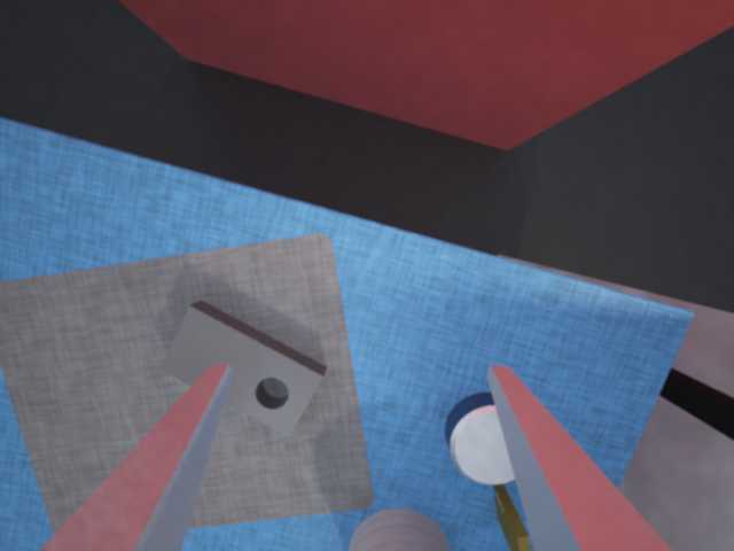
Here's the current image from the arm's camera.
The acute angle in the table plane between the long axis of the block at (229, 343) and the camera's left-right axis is 29°.
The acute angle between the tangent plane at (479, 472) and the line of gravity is 90°.
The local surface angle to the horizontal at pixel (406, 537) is 86°.
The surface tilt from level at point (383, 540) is 86°.
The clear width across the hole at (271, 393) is 3.3 cm.
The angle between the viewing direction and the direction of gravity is 9°.
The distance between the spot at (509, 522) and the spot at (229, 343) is 31.9 cm.
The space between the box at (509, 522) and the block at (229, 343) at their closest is 22.0 cm.
